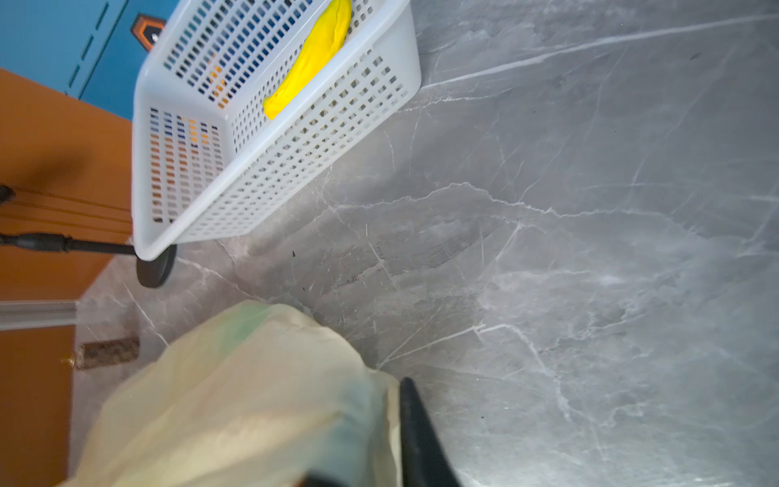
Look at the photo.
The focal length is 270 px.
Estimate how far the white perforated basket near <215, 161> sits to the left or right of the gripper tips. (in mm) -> 224 left
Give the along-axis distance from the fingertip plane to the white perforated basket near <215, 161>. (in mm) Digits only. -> 321
